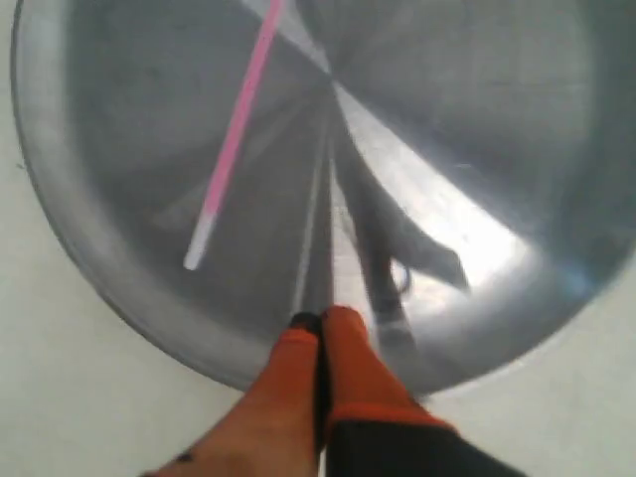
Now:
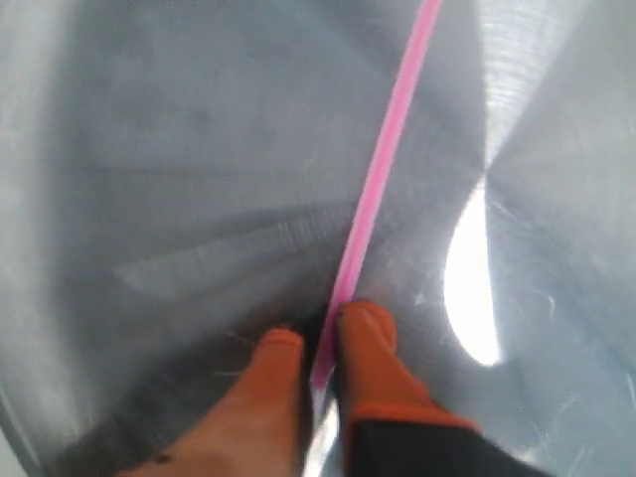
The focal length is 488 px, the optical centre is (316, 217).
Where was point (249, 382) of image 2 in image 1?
on the gripper
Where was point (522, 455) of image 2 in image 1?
on the gripper
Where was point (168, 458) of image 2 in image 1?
on the gripper
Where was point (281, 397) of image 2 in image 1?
on the gripper
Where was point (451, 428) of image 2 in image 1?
on the gripper
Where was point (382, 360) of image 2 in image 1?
on the gripper
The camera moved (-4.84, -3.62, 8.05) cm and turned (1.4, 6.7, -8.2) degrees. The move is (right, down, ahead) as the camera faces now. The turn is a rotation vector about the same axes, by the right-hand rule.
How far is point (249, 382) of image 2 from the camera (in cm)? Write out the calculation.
Same point in image 1: it moves with the camera, so can't triangulate
Estimated depth ≈ 8.6 cm
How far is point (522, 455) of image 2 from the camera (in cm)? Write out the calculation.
Same point in image 1: it moves with the camera, so can't triangulate
Estimated depth ≈ 6.1 cm
